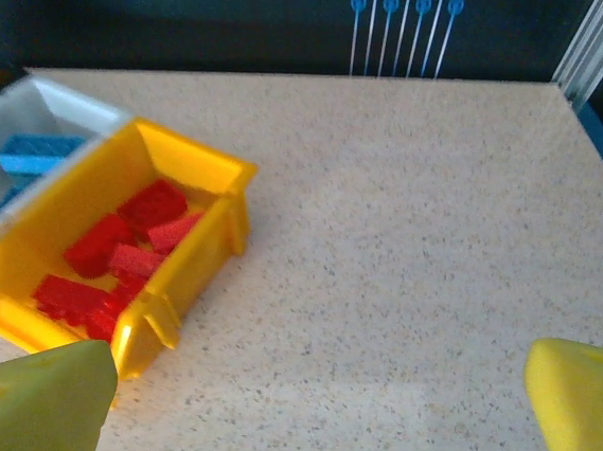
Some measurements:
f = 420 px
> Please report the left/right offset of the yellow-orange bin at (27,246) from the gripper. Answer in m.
Left 0.193 m.
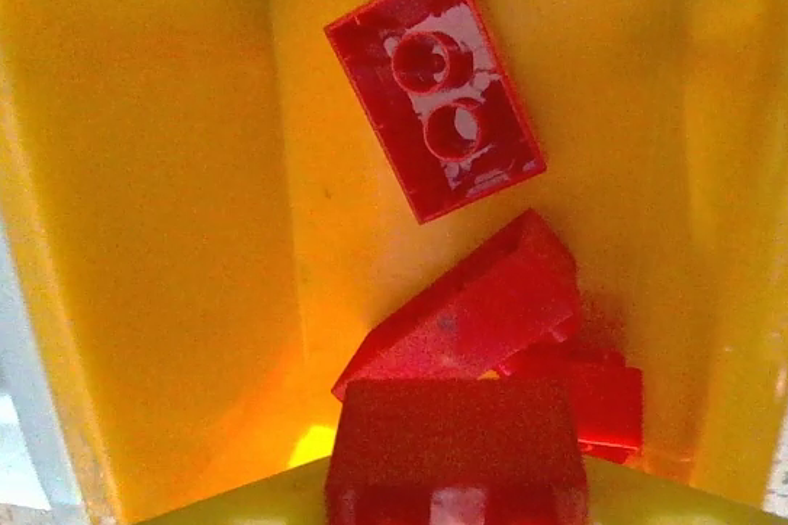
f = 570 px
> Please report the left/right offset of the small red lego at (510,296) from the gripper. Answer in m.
Right 0.012 m.
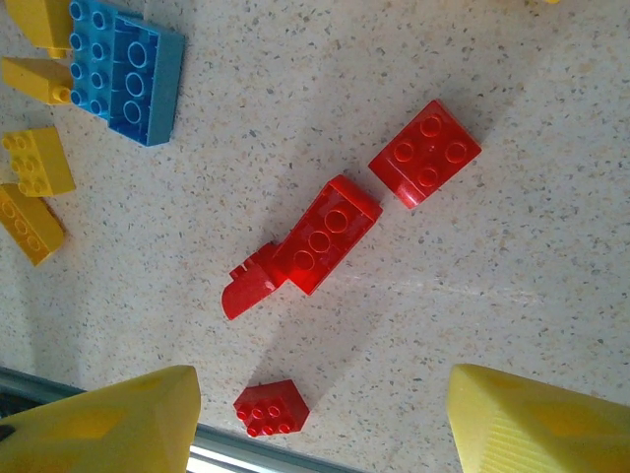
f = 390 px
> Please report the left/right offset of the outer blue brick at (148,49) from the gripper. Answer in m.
Left 0.093 m.
